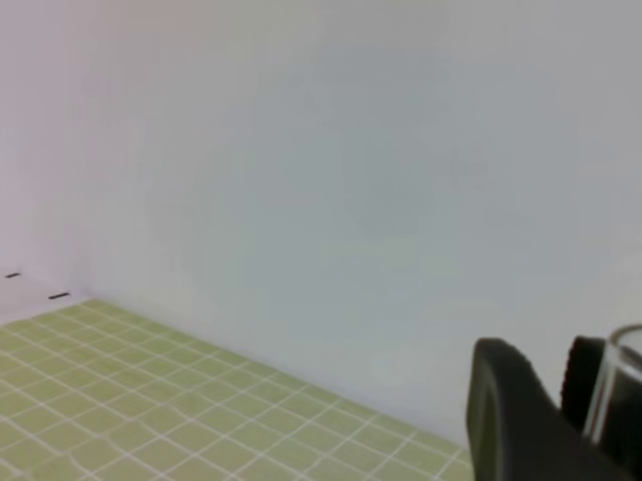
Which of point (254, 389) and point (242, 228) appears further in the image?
point (242, 228)

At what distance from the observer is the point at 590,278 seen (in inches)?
20.69

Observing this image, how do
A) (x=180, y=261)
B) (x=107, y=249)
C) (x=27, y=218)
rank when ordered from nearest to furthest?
(x=180, y=261) → (x=107, y=249) → (x=27, y=218)

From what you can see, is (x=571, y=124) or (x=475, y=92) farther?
(x=475, y=92)

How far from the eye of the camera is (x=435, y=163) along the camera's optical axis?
0.587m

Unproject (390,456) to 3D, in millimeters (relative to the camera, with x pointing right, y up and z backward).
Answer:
(78, -193, -593)

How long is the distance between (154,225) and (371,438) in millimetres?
426

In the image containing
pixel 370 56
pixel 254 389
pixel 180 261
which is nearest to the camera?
pixel 370 56

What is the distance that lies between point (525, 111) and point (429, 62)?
0.331 ft

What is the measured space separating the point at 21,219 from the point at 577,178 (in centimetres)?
89.3

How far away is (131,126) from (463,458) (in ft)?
1.943

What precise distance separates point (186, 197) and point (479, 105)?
16.02 inches

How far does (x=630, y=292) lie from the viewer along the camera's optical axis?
509mm

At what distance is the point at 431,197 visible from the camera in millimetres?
598

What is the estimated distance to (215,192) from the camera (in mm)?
767

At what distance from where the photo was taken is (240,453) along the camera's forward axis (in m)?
0.580

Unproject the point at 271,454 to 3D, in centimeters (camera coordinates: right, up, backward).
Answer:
(-3.7, -18.7, -58.2)

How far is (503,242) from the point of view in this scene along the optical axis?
56.6 centimetres

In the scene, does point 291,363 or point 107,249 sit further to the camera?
point 107,249

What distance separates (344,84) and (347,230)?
0.153 m

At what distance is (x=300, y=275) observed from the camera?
0.714 m

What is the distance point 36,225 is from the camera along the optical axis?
1026mm

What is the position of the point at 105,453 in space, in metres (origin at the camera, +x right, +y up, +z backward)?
(-0.188, -0.180, -0.565)
